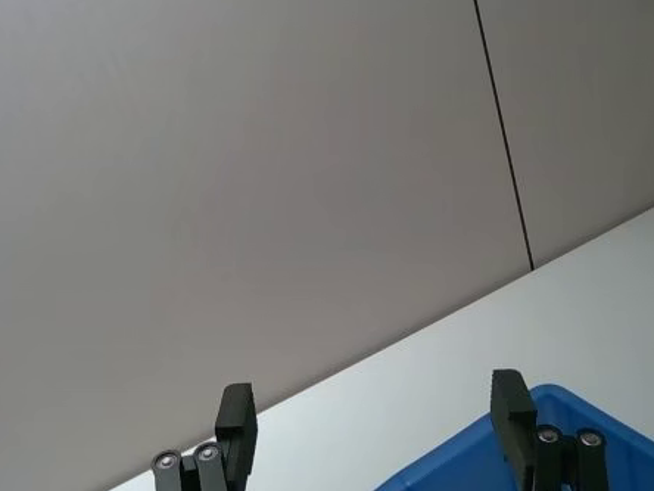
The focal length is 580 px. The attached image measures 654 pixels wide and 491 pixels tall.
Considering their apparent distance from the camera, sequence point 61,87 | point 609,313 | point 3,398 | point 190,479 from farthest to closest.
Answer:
point 609,313
point 3,398
point 61,87
point 190,479

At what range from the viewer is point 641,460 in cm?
33.5

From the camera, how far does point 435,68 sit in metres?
0.576

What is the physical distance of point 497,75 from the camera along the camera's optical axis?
0.604 m

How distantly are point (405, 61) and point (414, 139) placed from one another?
0.259 ft

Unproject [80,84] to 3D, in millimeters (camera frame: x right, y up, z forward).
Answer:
(-201, 131, 468)

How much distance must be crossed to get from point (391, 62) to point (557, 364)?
322 mm

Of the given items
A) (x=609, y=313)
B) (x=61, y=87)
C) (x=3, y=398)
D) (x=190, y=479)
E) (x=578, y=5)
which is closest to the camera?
(x=190, y=479)

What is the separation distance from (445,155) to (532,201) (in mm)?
133

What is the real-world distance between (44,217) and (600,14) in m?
0.609

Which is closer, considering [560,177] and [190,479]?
[190,479]

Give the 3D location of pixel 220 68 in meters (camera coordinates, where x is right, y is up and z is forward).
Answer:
(-0.094, 0.156, 0.503)

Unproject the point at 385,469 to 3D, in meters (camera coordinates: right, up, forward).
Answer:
(0.047, -0.178, 0.476)

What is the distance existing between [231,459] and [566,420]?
0.293m

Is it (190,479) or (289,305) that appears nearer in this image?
(190,479)

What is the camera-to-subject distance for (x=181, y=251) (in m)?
0.532

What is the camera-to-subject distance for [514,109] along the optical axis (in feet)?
2.038

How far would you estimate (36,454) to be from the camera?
531mm

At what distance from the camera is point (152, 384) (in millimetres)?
553

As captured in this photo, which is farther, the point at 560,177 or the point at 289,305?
the point at 560,177

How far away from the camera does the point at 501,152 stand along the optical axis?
62.9 cm

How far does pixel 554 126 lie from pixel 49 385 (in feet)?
1.893

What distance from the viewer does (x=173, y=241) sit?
0.527 m
